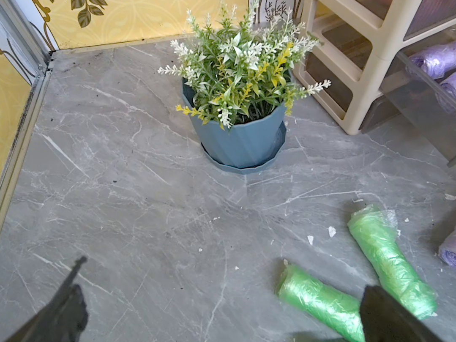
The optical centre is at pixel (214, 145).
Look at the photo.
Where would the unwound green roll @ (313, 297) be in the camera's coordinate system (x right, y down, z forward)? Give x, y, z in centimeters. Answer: (9.8, 15.2, 29.3)
